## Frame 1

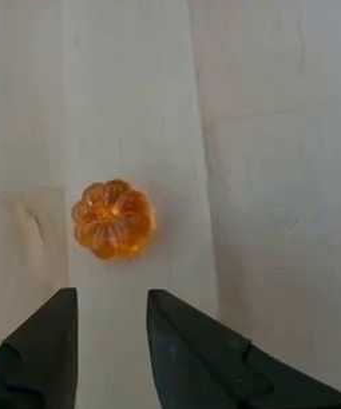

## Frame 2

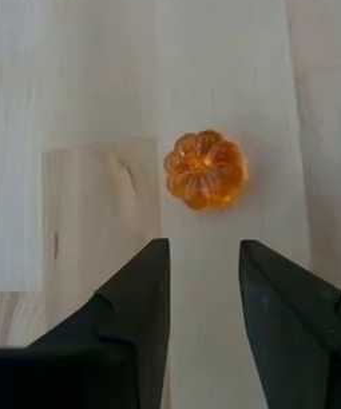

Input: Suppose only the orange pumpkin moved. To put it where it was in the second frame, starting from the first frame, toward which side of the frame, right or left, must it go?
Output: Right
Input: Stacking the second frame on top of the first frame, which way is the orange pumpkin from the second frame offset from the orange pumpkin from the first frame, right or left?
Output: Right
